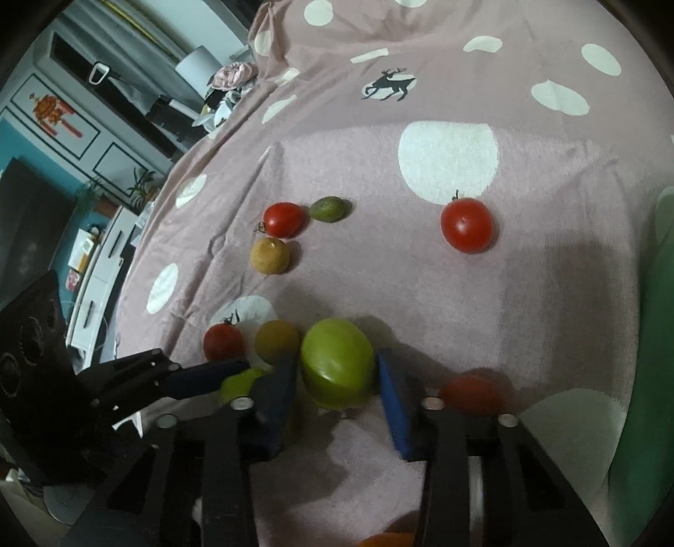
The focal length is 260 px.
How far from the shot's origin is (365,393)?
106 millimetres

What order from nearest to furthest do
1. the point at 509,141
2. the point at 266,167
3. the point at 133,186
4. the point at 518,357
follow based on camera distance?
the point at 518,357, the point at 509,141, the point at 266,167, the point at 133,186

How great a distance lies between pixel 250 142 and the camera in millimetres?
316

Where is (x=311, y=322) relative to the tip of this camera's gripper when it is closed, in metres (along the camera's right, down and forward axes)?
(-0.016, -0.015, 0.028)

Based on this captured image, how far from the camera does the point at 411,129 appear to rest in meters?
0.15

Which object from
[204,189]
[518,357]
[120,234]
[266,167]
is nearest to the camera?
[518,357]

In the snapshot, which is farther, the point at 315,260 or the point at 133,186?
the point at 133,186

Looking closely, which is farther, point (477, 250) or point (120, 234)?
point (120, 234)

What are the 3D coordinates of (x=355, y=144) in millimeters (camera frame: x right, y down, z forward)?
(16, -109, 176)

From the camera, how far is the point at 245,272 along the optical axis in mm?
198

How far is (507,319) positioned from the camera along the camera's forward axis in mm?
101

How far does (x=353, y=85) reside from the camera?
0.873 ft

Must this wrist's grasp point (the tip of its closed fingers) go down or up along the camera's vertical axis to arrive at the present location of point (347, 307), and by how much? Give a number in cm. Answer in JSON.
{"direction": "up", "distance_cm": 2.5}

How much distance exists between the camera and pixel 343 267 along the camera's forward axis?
164 millimetres

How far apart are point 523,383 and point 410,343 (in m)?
0.06

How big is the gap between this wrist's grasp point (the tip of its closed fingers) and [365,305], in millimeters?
35

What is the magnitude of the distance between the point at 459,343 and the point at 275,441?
0.300ft

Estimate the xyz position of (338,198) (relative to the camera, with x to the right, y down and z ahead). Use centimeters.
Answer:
(0.3, -6.2, 17.3)

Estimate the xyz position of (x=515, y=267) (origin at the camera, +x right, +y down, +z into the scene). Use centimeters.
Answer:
(9.1, -1.0, 10.8)

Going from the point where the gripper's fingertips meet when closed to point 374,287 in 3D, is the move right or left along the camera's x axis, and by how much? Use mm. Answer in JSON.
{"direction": "right", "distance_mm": 22}

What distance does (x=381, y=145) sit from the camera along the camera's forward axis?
0.16m

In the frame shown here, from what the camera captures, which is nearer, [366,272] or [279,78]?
[366,272]

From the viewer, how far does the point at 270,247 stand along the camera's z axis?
0.17m

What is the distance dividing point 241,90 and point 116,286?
5.935ft

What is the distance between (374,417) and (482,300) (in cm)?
7.8

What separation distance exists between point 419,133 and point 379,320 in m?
0.13

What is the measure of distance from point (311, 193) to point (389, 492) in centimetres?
21.0
